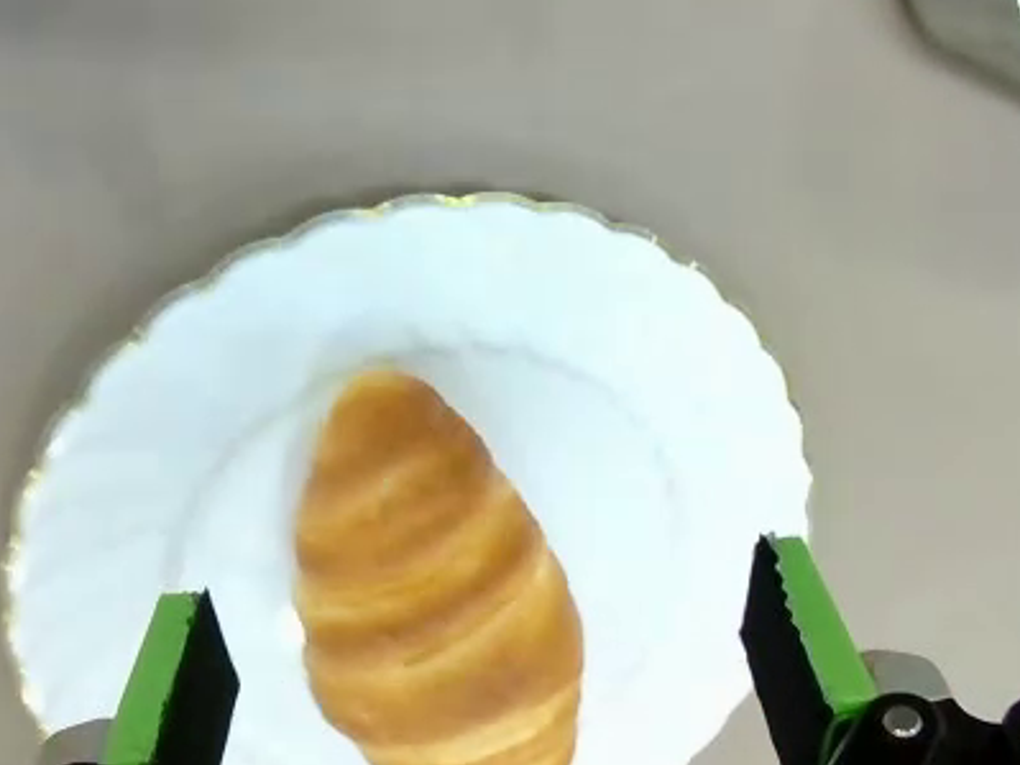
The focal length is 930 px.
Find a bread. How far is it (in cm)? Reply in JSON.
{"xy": [440, 620], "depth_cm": 20.4}
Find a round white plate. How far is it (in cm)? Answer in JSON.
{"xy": [622, 392], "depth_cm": 23.6}
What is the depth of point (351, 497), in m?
0.21
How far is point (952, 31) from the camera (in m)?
0.21
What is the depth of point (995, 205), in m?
0.26
